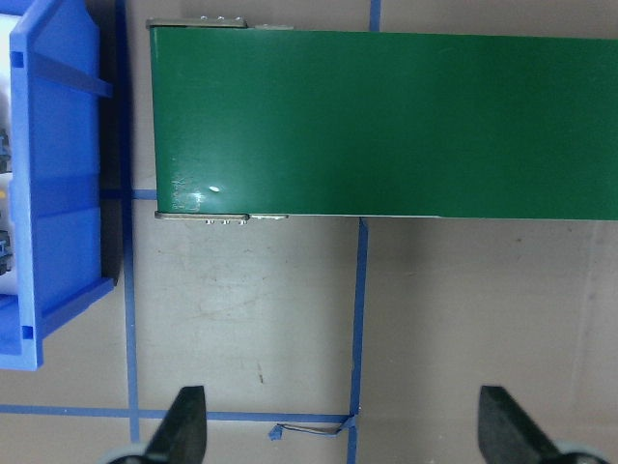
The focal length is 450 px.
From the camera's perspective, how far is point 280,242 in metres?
0.459

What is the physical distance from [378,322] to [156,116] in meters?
0.294

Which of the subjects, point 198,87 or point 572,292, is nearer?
point 198,87

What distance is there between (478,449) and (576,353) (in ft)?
0.498

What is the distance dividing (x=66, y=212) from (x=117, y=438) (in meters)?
0.270

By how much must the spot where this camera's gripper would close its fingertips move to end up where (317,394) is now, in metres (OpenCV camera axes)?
(-0.006, 0.117, 0.327)

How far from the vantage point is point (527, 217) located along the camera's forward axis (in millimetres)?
387

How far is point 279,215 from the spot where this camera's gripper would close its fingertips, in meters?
0.240

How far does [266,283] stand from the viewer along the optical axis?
46.6 cm

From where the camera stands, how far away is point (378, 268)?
18.30 inches

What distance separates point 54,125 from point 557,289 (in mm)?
496

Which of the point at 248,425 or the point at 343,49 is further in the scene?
the point at 248,425

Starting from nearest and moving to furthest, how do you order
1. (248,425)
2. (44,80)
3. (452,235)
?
(44,80)
(452,235)
(248,425)

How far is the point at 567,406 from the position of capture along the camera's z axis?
19.43 inches

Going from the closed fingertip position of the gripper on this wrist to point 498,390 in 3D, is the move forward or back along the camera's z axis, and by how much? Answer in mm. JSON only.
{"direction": "back", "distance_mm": 21}

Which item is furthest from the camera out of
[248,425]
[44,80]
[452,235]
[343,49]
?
[248,425]

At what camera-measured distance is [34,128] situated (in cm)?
31.6

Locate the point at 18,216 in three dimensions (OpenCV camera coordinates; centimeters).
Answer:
(-20.4, -1.2, 31.2)

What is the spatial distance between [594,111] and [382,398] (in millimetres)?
344

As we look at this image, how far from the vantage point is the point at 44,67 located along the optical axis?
1.034 ft

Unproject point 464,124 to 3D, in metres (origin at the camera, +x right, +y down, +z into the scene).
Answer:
(0.129, -0.092, 0.376)

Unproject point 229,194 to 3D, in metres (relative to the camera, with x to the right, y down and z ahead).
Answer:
(-0.070, -0.033, 0.381)

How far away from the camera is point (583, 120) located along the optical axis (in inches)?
14.81

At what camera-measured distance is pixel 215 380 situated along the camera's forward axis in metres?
0.483

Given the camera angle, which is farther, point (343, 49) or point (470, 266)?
point (470, 266)

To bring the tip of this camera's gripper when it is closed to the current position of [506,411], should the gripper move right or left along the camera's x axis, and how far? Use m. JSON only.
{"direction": "right", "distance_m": 0.043}

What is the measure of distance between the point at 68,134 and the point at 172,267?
0.159 metres
